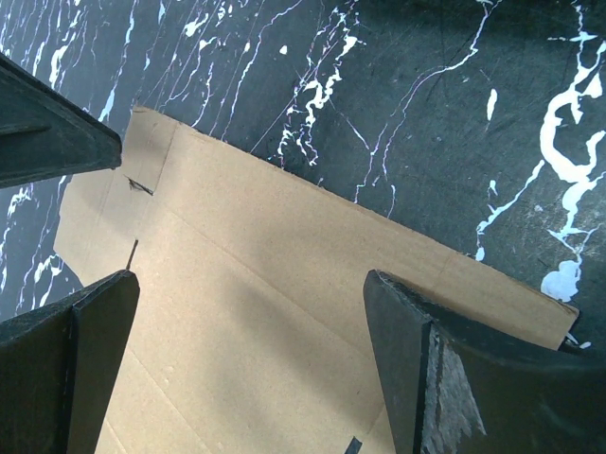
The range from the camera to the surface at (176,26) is 25.5 centimetres.
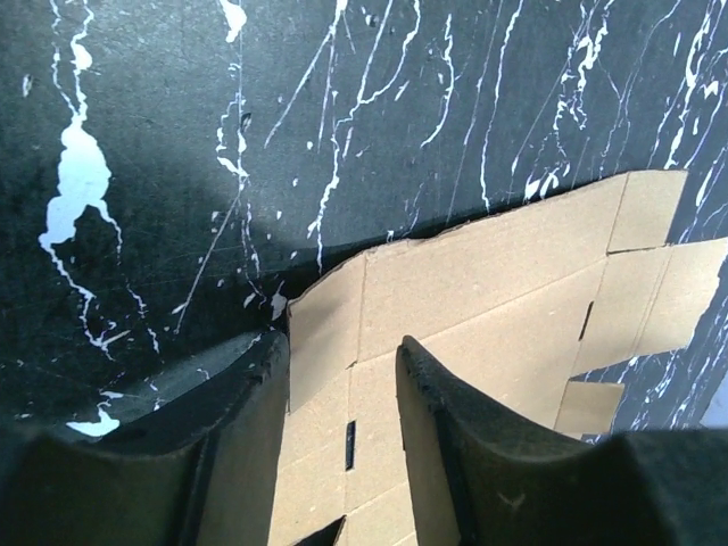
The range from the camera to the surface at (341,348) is 18.3 centimetres.
